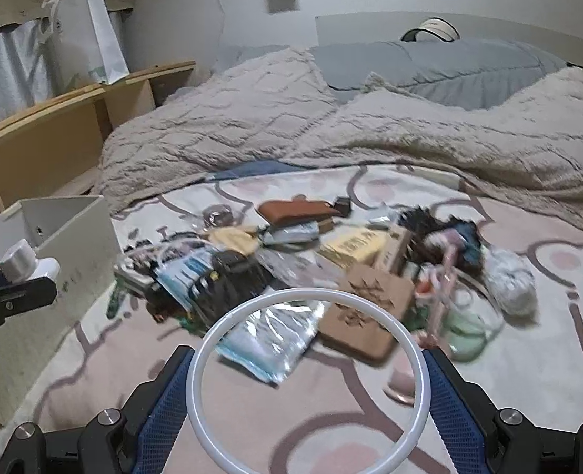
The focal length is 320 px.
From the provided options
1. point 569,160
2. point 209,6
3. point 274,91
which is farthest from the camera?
point 209,6

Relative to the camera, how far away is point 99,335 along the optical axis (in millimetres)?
319

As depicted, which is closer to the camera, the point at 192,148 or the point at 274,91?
the point at 192,148

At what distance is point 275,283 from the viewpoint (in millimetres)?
316

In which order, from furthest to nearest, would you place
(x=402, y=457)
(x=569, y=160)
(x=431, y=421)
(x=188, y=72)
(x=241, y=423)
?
(x=188, y=72)
(x=569, y=160)
(x=241, y=423)
(x=431, y=421)
(x=402, y=457)

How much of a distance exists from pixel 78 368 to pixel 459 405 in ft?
1.164

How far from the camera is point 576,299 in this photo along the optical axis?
22.9 centimetres

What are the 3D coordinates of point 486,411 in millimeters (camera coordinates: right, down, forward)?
(51, 45, 65)

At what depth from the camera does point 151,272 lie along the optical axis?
0.395 m

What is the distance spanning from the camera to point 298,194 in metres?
0.537

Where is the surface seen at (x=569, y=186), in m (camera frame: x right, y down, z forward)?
(0.400, -0.085, 0.340)

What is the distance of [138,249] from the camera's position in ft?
1.247

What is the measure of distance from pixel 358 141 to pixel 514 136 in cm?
28.4

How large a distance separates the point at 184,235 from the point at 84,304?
0.192 metres

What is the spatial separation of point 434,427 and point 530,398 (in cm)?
8.0

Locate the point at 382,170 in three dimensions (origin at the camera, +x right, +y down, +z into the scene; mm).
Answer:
(147, -110, 509)

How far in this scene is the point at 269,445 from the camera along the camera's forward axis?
19.0cm

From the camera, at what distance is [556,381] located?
0.170m

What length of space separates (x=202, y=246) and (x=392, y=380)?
0.281 meters

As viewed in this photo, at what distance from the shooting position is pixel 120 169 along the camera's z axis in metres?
0.641

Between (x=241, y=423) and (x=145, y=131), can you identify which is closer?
(x=241, y=423)

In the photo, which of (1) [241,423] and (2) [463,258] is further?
(2) [463,258]

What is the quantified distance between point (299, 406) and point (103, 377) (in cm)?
20.3
